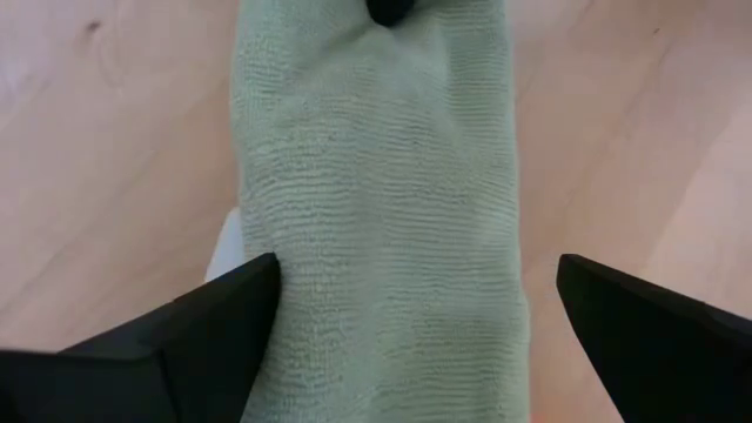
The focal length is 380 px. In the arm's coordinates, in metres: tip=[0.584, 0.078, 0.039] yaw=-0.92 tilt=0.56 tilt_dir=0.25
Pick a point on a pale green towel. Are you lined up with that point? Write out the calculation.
Pale green towel: at (374, 115)
Spot straight below the gripper: (398, 275)
Offset right in the image ≈ -0.008 m
Offset up in the image ≈ 0.052 m
Image right, in the arm's axes = (cos(yaw), sin(yaw)) = (cos(-0.92), sin(-0.92)) = (0.606, -0.796)
Image up, in the arm's axes = (-sin(yaw), cos(yaw)) = (0.796, 0.606)
Move = offset right * image right + offset up * image up = -0.008 * (0.606, -0.796) + 0.052 * (0.796, 0.606) = (0.037, 0.038) m
New position = tip + move = (0.584, 0.078) + (0.037, 0.038) = (0.621, 0.116) m
Length of the move = sqrt(0.037^2 + 0.038^2) = 0.053 m
Lined up (within 0.02 m)? 0.053 >= 0.02, so no
